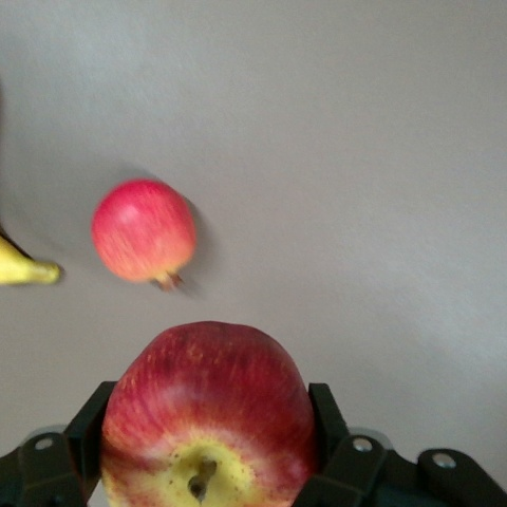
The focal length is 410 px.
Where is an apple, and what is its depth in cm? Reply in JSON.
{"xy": [209, 419], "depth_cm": 11.3}
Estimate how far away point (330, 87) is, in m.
0.332
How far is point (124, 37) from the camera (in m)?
0.332
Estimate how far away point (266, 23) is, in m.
0.326
